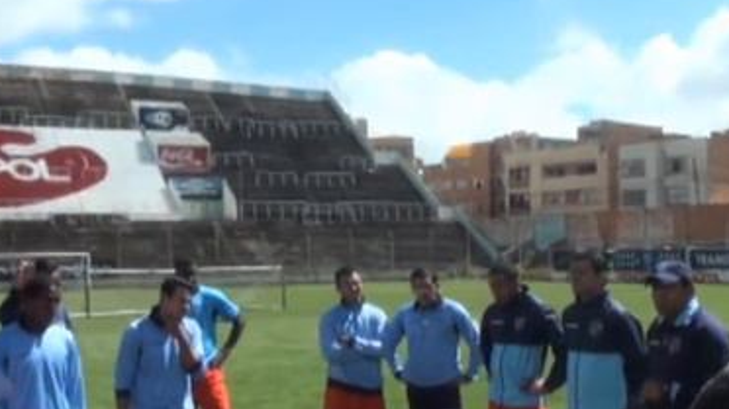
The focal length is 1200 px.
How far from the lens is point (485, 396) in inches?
693

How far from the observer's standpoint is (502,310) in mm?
9626

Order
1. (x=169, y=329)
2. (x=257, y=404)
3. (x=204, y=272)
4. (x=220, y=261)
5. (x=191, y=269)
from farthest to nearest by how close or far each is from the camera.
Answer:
1. (x=220, y=261)
2. (x=204, y=272)
3. (x=257, y=404)
4. (x=191, y=269)
5. (x=169, y=329)

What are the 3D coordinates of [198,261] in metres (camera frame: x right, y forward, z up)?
(-9.16, 66.61, -3.16)

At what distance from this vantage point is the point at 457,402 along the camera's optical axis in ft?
34.6

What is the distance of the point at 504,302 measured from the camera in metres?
9.59

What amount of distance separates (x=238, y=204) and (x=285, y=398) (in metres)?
57.6

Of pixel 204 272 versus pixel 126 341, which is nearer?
pixel 126 341

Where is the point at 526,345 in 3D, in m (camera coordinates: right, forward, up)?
(1.28, 9.42, -1.11)

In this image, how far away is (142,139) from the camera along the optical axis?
75884 millimetres

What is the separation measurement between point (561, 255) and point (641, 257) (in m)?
8.59

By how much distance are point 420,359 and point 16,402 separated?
410cm

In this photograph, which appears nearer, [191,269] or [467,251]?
[191,269]

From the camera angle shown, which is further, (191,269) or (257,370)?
(257,370)

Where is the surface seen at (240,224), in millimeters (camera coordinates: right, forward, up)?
(-7327, 70974, -1167)

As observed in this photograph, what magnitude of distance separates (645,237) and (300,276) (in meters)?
20.6

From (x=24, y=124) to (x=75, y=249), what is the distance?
14141 mm

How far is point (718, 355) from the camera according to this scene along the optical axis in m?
6.90

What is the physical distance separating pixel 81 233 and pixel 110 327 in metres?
35.2

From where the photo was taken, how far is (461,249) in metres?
74.8

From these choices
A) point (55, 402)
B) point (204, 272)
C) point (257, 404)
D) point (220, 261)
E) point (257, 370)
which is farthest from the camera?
point (220, 261)

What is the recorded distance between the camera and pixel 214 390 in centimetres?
1141

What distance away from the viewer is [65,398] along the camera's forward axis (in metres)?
7.58
